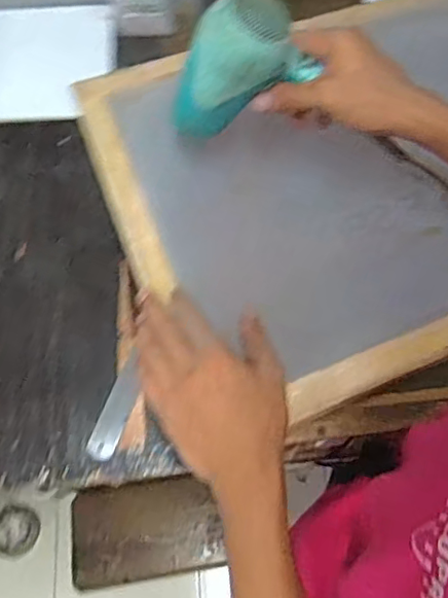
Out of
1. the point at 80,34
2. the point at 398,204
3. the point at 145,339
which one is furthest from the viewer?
the point at 80,34

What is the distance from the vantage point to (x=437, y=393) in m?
0.522

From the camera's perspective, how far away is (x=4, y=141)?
81.2cm

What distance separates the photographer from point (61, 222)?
2.402ft

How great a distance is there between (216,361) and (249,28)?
0.248 metres

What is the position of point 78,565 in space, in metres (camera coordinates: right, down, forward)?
(-0.277, 0.508, 1.210)

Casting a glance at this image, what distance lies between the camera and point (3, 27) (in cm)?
92.3

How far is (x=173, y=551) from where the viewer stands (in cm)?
123.5

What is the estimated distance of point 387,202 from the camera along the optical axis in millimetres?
555

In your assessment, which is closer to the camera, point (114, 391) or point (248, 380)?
point (248, 380)

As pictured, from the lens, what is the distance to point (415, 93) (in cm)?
44.7

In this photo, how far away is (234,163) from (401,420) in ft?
0.934

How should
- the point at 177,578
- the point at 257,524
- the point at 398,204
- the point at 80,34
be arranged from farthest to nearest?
the point at 177,578 → the point at 80,34 → the point at 398,204 → the point at 257,524

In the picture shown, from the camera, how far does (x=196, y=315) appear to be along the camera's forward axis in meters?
0.475

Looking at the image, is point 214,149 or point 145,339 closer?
point 145,339

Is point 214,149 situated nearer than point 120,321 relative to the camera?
Yes

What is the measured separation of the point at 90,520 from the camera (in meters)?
1.231

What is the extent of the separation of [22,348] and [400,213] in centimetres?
45.0

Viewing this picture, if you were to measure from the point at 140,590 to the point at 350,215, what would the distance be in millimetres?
1022

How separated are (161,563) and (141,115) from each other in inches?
37.65

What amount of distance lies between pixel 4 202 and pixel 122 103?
9.23 inches

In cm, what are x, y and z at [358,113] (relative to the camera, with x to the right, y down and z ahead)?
(10.5, -14.5, 44.8)

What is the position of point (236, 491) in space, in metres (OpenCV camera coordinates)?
(0.010, 0.133, 0.429)
